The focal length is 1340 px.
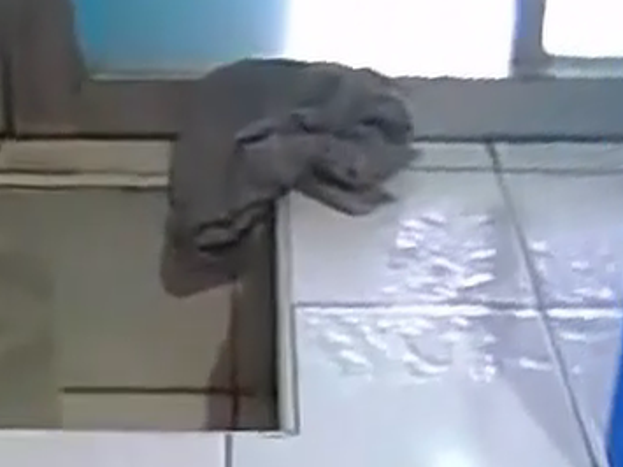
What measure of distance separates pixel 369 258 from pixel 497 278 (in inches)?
3.72

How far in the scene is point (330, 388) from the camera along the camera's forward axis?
82.1 centimetres

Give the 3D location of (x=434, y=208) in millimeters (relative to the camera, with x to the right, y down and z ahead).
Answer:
(93, -19, 1026)

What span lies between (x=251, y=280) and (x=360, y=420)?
275mm

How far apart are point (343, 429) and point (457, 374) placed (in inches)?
3.51

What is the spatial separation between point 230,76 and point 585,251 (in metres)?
0.319

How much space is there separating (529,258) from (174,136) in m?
0.303

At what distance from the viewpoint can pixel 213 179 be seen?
1071 millimetres

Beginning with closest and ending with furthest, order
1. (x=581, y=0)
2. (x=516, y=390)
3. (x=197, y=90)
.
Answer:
(x=516, y=390) → (x=197, y=90) → (x=581, y=0)

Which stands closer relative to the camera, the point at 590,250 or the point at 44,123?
the point at 590,250

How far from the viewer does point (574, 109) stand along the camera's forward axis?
3.608 ft

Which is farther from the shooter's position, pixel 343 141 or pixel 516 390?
pixel 343 141

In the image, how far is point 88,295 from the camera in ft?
3.587

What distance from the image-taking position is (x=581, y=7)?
1314 millimetres

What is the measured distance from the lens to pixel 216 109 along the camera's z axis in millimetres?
1049

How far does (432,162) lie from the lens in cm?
107.9

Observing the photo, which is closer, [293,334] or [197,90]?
[293,334]

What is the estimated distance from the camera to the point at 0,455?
73.7 cm

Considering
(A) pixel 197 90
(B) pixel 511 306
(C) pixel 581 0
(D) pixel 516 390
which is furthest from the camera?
(C) pixel 581 0

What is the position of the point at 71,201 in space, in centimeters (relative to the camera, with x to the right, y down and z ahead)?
(-19.1, -2.6, 105.4)

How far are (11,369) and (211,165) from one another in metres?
0.227

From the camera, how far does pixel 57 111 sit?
1073 millimetres

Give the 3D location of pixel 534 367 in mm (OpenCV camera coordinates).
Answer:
(138, 83, 848)
